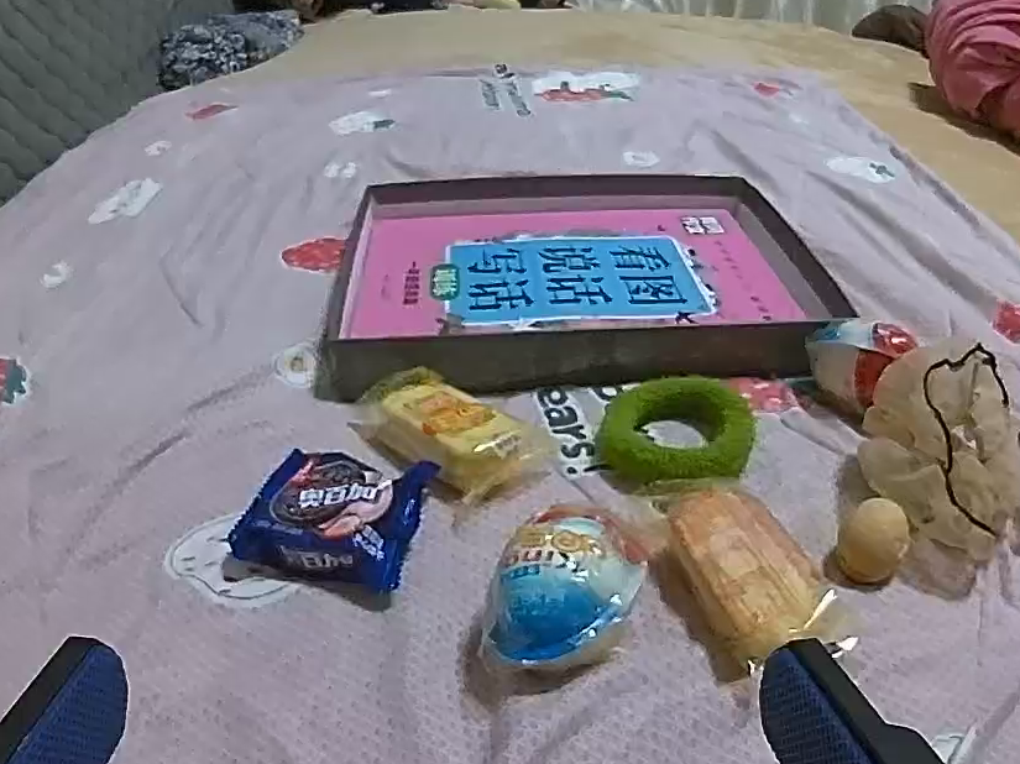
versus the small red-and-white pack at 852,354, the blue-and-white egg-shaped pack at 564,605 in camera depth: closer
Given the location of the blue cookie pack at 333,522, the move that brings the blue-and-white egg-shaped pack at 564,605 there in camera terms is 3.3 in to the left, 0.8 in up and 2.4 in forward.
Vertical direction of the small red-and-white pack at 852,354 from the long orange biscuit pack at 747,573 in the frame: up
